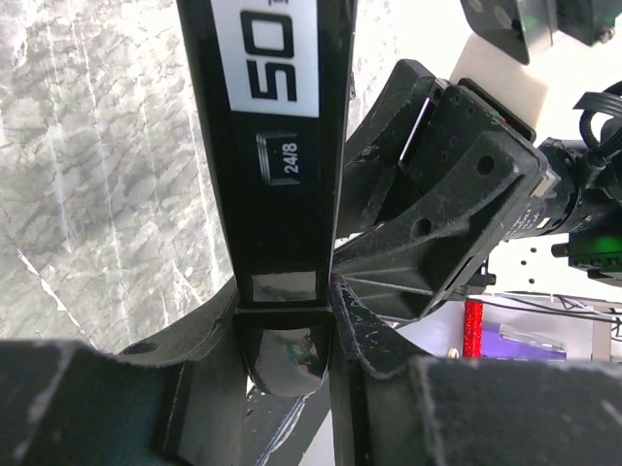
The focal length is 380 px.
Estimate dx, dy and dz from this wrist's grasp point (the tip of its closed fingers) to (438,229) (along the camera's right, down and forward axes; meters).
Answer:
(0.057, -0.020, 0.000)

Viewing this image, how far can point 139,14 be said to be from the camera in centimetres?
27.0

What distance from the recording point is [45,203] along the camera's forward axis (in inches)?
8.82

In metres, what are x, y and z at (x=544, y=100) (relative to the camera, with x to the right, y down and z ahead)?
(0.093, -0.053, 0.149)

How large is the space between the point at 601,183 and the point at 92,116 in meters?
0.298

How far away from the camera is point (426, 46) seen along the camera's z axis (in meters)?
0.633

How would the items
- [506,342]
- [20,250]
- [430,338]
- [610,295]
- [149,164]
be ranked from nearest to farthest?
[20,250] → [149,164] → [610,295] → [430,338] → [506,342]

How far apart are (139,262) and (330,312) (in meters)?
0.210

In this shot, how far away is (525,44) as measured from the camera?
14.7 cm

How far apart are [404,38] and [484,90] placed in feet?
1.772

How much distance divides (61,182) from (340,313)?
215mm

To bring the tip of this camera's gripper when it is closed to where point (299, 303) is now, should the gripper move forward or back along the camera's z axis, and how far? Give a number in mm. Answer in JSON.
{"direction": "back", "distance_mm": 41}

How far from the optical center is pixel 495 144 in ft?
0.445

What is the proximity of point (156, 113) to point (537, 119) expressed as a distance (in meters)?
0.246

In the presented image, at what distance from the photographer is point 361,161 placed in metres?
0.189

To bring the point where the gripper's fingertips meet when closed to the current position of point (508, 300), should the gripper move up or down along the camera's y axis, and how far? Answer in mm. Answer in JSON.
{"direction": "down", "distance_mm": 132}

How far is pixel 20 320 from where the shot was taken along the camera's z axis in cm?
21.4

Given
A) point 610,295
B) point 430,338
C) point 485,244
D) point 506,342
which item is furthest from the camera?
point 506,342

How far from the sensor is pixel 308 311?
101 millimetres

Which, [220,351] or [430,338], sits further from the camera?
[430,338]

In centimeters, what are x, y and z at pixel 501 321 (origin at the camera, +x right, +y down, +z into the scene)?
(46.1, 20.7, 90.6)

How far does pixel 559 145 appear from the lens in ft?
0.654

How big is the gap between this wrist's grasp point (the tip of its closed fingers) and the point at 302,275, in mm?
56

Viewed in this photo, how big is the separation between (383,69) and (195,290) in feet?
1.457

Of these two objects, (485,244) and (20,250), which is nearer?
(485,244)

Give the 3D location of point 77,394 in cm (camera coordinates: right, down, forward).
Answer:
(-2.0, 1.4, 3.3)
